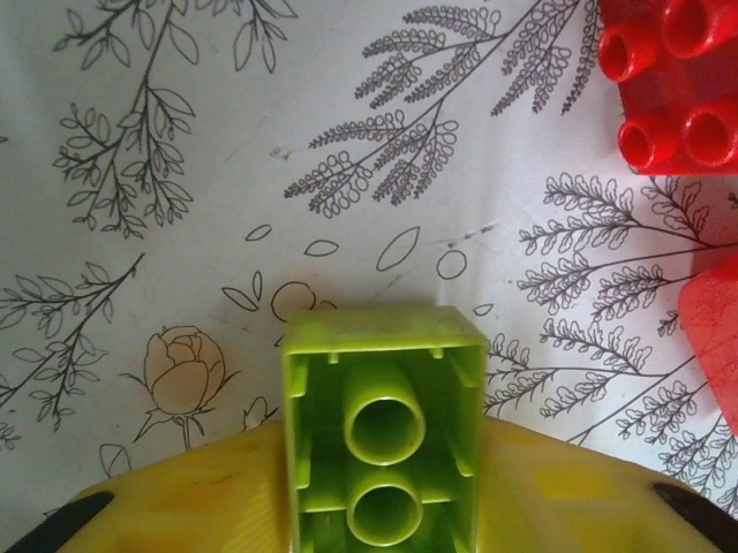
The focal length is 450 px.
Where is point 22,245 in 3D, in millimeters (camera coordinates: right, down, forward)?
(-64, -6, 81)

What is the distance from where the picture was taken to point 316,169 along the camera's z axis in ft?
0.274

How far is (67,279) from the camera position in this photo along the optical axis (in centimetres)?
8.3

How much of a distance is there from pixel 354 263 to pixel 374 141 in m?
0.023

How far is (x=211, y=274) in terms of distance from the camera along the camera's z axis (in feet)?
0.281

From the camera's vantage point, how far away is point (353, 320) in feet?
0.274

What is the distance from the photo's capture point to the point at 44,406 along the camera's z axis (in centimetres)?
8.8

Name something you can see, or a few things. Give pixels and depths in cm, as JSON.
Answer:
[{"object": "lime-green brick", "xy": [383, 427], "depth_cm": 8.3}]

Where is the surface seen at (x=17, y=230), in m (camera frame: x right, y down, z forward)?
(-0.064, -0.008, 0.081)

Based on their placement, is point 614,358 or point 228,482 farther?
point 614,358

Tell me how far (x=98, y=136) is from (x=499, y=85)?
0.073 meters

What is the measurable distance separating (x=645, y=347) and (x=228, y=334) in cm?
8.9

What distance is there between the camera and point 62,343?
0.281 feet

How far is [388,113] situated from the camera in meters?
0.083

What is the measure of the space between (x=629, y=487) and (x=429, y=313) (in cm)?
4.1

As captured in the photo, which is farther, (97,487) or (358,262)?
(358,262)

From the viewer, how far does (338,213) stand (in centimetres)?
8.6
